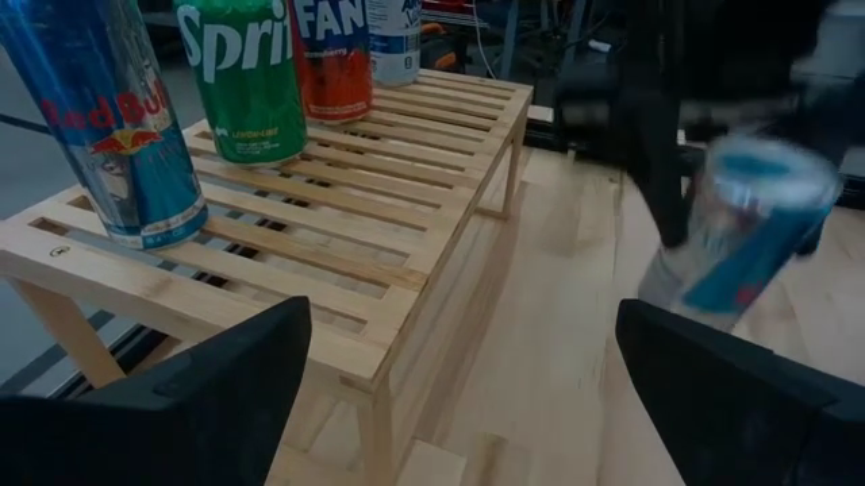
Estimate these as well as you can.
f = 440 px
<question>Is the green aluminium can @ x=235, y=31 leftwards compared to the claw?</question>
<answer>Yes.</answer>
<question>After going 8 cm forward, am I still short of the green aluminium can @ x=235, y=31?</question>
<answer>Yes.</answer>
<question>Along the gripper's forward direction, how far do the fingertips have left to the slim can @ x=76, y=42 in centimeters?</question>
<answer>About 9.4 cm.</answer>
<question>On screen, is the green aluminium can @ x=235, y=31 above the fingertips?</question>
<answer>Yes.</answer>
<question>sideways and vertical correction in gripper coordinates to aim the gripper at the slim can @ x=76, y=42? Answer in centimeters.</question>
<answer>Left: 15.4 cm, then up: 7.3 cm.</answer>
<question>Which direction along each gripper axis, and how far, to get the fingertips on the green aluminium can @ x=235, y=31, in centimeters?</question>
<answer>Left: 12.5 cm, then up: 8.7 cm, then forward: 18.0 cm.</answer>
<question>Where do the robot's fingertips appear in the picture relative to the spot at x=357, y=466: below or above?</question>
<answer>Above.</answer>
